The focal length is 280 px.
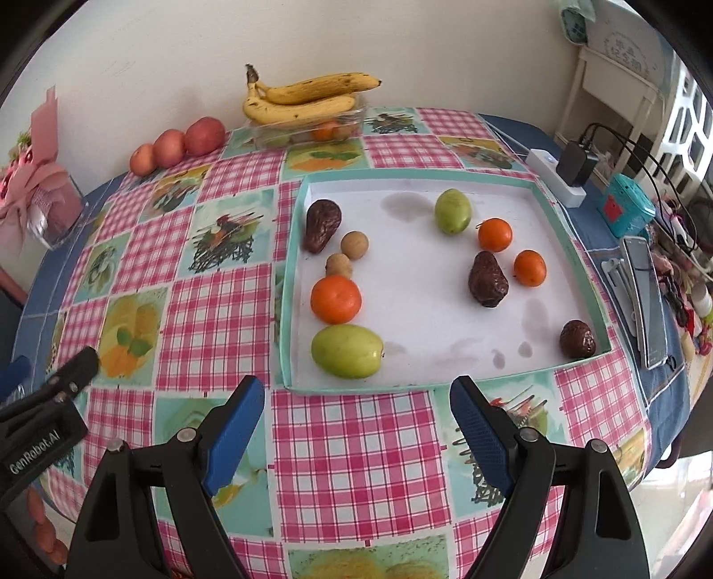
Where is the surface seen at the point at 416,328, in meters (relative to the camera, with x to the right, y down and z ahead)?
(0.050, 0.018, 0.219)

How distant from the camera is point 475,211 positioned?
27.9cm

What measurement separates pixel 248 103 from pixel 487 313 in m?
0.416

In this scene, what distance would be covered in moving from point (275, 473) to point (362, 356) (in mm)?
111

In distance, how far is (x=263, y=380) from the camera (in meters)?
0.206

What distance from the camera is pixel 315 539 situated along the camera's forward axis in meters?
0.141

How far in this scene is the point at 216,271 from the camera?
25.9 cm

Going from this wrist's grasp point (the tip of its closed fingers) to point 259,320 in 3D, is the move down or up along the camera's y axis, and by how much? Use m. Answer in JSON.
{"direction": "up", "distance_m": 0.024}

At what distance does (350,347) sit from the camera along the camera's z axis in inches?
7.15

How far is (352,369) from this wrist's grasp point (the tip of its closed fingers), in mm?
53

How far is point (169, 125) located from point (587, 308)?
0.756 m

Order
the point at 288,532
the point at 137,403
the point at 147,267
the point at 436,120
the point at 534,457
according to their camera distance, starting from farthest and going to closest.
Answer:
the point at 436,120 → the point at 147,267 → the point at 137,403 → the point at 288,532 → the point at 534,457

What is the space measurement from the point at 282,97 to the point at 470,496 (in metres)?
0.526

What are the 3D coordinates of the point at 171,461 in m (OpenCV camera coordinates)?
(-0.051, 0.043, 0.054)

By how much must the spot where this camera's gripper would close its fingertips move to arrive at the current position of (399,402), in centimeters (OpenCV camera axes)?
(3.2, 3.6, 6.5)

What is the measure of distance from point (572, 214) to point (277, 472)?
0.464 metres

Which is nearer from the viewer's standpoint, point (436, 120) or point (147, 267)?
point (147, 267)

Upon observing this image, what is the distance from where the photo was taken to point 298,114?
0.310 m

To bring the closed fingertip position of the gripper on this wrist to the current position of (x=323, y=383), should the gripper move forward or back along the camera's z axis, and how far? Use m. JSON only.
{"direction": "forward", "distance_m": 0.073}

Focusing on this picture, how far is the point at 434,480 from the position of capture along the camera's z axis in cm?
16.2

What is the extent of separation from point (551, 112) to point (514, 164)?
348 millimetres

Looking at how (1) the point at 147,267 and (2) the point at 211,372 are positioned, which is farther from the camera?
(1) the point at 147,267

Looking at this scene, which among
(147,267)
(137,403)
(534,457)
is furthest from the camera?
(147,267)

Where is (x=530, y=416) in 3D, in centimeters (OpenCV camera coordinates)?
(14.5, 9.1, 17.9)

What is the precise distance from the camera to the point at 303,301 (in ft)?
0.770

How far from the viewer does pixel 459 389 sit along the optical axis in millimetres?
98

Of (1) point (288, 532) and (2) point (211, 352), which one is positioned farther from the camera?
(2) point (211, 352)
